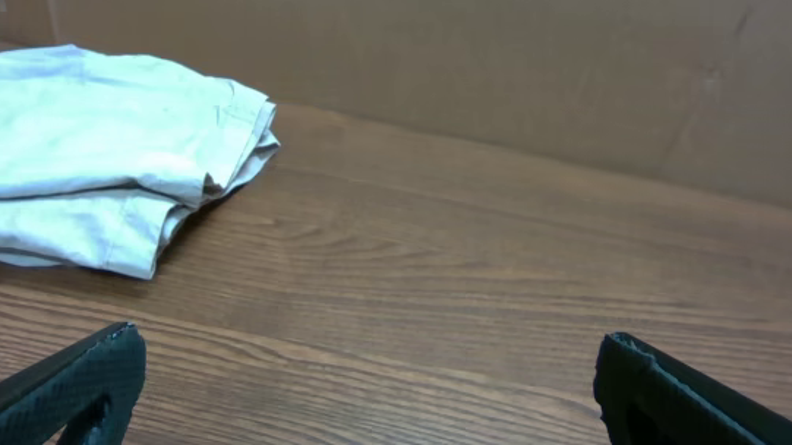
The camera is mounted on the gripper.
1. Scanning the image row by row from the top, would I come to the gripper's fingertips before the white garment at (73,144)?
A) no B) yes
A
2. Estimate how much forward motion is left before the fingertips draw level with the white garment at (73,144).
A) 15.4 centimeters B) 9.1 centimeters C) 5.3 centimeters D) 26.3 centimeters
D
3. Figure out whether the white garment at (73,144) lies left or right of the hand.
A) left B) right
A
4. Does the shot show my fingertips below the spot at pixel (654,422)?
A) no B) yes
A
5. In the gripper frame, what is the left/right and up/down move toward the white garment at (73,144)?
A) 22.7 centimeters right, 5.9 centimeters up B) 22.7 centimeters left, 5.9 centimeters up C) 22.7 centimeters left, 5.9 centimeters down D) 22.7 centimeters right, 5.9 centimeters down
C
